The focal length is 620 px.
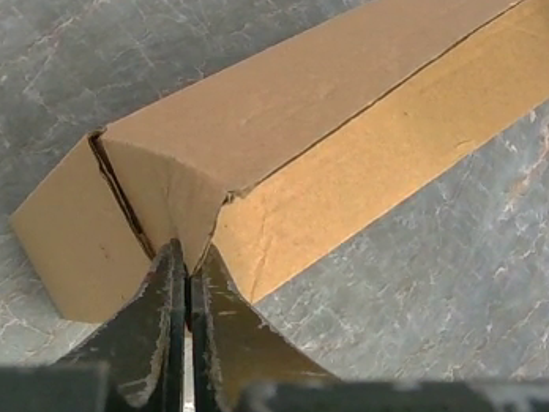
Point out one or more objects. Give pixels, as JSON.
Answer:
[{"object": "box", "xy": [363, 101]}]

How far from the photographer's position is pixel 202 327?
0.098 metres

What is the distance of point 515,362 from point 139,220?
37.8 centimetres

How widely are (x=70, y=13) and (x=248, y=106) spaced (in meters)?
0.225

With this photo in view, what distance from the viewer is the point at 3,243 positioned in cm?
30.5

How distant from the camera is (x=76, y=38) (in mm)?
338

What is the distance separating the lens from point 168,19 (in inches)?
14.53

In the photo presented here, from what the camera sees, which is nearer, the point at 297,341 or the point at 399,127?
the point at 399,127

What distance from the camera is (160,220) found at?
6.24 inches

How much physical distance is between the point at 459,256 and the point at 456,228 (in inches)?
0.80

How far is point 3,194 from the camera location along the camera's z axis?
30.8cm

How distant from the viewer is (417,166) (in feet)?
0.695

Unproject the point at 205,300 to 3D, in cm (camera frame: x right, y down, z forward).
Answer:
(-1.2, 1.6, 10.7)

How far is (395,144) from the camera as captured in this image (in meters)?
0.207

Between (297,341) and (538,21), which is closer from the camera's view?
(538,21)

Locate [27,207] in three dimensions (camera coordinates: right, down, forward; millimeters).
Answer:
(-113, 1, 272)

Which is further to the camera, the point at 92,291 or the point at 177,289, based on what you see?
the point at 92,291

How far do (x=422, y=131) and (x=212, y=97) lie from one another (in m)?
0.079
